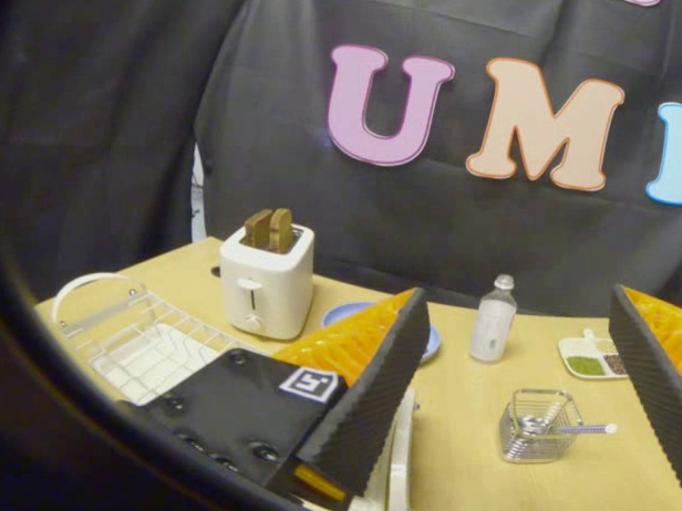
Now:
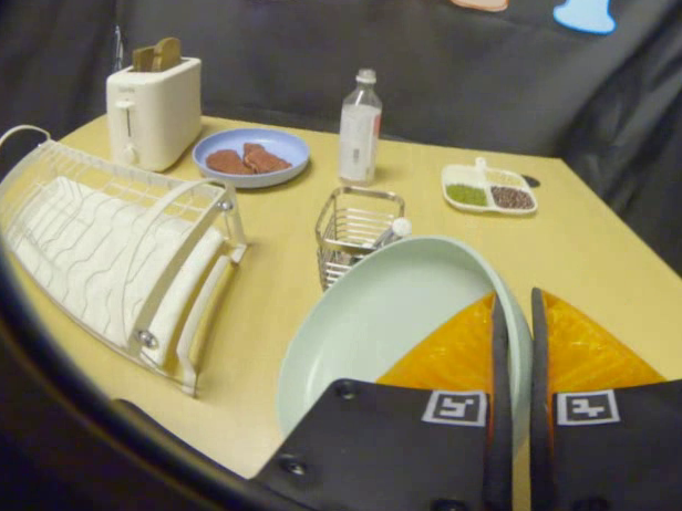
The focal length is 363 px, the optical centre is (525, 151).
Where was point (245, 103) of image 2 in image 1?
[342, 258]
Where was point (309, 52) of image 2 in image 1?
[415, 221]
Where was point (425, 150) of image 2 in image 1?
[537, 322]
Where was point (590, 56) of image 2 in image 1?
[680, 227]
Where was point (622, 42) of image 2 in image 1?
out of view
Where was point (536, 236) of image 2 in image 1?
hidden
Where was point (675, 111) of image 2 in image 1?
out of view
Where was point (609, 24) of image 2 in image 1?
out of view
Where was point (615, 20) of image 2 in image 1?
out of view
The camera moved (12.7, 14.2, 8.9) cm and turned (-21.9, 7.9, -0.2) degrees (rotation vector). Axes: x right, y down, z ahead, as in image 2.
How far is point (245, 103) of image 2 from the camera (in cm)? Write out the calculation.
In image 1: (342, 258)
Lens distortion: too large to triangulate
Depth: about 70.8 cm
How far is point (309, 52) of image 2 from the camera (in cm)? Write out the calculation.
In image 1: (415, 221)
Lens distortion: too large to triangulate
Depth: about 71.8 cm
